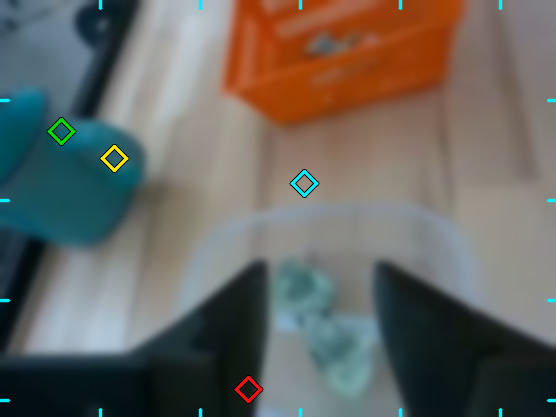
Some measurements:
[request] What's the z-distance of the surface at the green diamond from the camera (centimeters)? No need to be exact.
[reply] Relative to the camera, the surface at the green diamond sits at a depth of 27 cm.
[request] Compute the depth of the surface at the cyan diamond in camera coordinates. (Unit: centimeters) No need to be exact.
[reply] From the look of it, the surface at the cyan diamond is 26 cm from the camera.
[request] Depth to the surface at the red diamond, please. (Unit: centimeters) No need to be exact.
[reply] In camera coordinates, the surface at the red diamond has a depth of 8 cm.
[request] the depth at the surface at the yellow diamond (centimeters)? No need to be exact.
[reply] The camera sees the surface at the yellow diamond at a depth of 29 cm.
